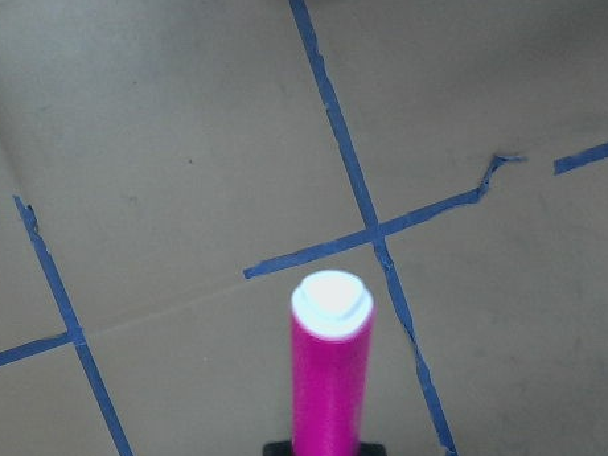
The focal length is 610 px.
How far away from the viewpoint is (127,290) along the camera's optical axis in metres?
0.45

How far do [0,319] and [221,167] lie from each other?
0.21m

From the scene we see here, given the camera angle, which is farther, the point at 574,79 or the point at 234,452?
the point at 234,452

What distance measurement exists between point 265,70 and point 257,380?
0.23 m

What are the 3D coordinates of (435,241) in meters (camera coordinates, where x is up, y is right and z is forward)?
(-0.010, 0.096, 0.449)

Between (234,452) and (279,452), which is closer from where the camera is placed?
(279,452)

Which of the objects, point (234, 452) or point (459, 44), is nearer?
point (459, 44)

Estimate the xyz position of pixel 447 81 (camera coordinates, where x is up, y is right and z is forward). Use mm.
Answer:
(103, 100, 437)

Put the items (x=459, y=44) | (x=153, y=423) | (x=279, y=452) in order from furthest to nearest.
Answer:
(x=153, y=423) > (x=459, y=44) > (x=279, y=452)

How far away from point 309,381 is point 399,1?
37.2cm

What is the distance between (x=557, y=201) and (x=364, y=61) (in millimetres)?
170

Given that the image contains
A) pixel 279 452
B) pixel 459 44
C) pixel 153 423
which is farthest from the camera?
pixel 153 423

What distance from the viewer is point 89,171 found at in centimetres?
44.4

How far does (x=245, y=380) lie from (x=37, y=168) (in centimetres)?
22.0

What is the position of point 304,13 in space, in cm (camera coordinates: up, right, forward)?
(14.9, 0.0, 43.3)

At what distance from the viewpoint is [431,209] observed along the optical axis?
0.45 metres

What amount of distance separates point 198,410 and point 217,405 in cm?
1.5

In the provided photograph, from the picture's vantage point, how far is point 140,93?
0.44 meters

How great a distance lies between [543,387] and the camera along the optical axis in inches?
18.08

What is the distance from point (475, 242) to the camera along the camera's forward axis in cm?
44.9

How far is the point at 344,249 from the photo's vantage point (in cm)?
44.9

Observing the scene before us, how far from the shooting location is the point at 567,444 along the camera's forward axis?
0.46 metres

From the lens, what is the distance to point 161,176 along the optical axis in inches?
17.51
